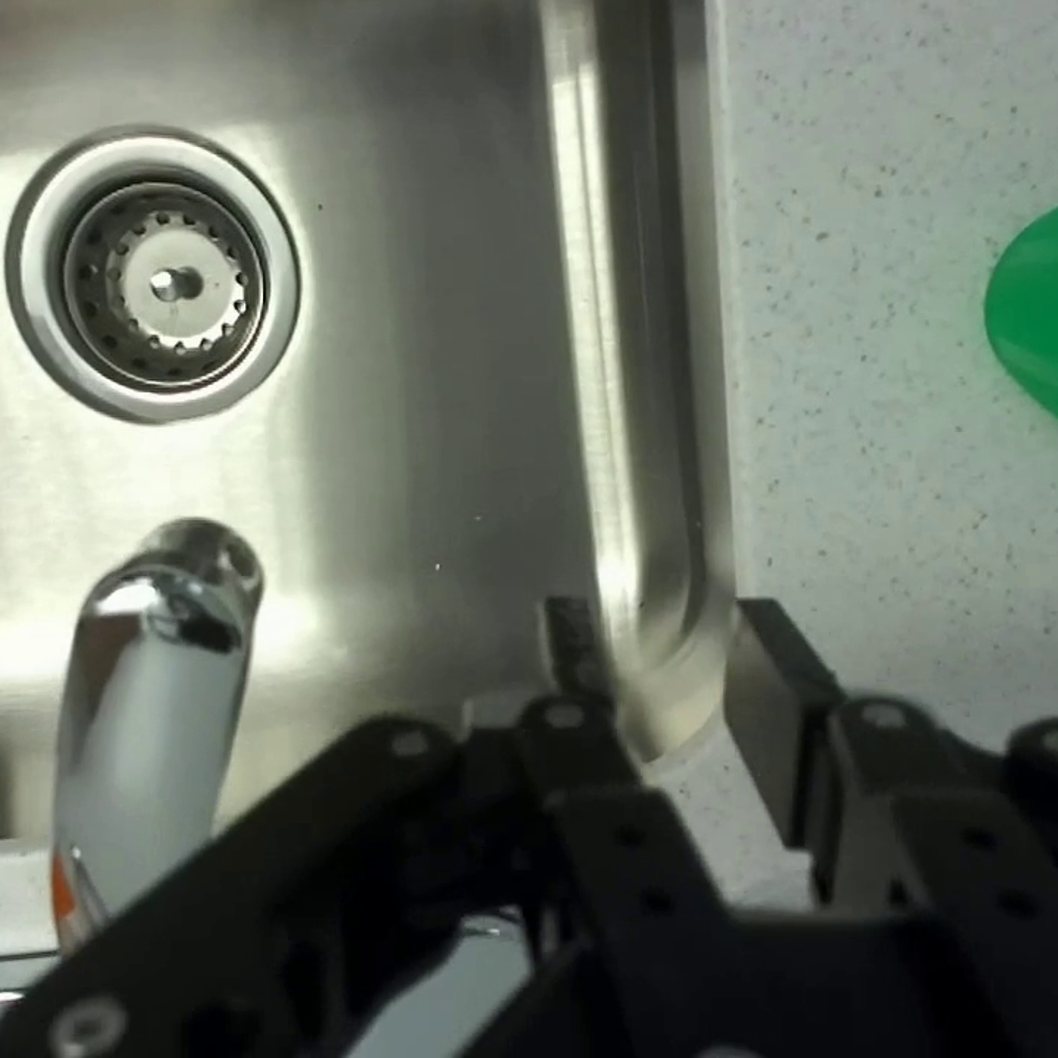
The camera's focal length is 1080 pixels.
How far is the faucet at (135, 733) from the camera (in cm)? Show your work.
True size ≈ 2.6 cm
Edges: (60, 719), (229, 751)
Size in pixels = √((229 - 60)² + (751 - 719)²) = 172 px
Depth = focal length × true size / size in pixels = 1080 × 2.6 / 172 = 16.3 cm
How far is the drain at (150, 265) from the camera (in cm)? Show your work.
True size ≈ 11.6 cm
Edges: (129, 134), (176, 419)
Size in pixels = √((176 - 129)² + (419 - 134)²) = 289 px
Depth = focal length × true size / size in pixels = 1080 × 11.6 / 289 = 43.3 cm
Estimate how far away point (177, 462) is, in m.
0.47
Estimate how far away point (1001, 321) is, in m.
0.27
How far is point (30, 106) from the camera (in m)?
0.43
